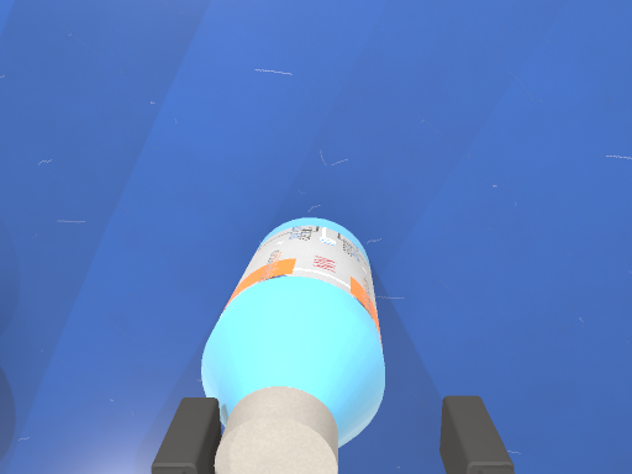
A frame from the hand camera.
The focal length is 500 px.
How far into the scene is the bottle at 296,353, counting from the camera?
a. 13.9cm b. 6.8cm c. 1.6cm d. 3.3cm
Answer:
a
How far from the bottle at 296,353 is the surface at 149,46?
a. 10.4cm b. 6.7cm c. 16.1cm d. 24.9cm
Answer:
c
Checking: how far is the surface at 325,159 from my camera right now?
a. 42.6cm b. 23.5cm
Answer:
b
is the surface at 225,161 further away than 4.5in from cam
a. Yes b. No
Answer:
a
